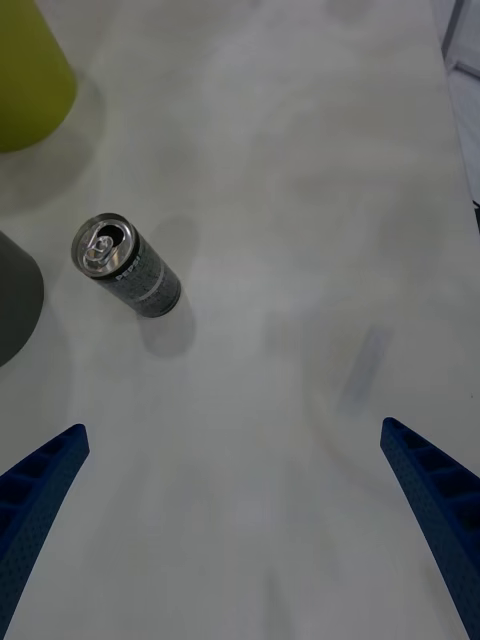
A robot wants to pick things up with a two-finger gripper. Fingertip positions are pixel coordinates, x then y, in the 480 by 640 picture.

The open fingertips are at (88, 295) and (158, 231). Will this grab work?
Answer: Yes

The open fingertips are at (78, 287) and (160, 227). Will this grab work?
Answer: Yes

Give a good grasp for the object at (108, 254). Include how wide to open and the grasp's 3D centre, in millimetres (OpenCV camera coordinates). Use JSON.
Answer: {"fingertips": [[90, 294], [152, 228]], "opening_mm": 74, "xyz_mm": [-95, -50, 320]}

